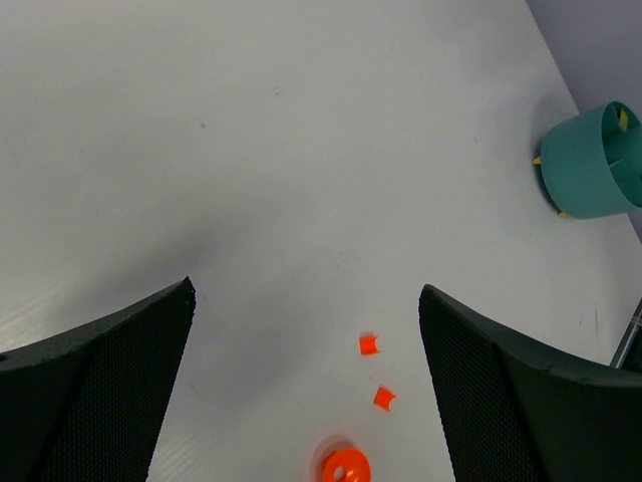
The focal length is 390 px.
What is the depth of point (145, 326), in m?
0.11
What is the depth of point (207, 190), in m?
0.32
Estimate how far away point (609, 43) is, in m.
0.61
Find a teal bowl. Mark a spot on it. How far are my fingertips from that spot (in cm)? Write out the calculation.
Where the fingertips would meet: at (304, 290), depth ~ 14.9 cm
Teal bowl: at (592, 153), depth ~ 48.1 cm
Ahead = object depth - fingertip depth = 48.1 - 14.9 = 33.2 cm
Right of the fingertips ~ 34.4 cm
Down from the fingertips ~ -12.9 cm
Straight-line distance = sqrt(ahead**2 + right**2 + down**2) = sqrt(33.2**2 + 34.4**2 + (-12.9)**2) = 49.5 cm
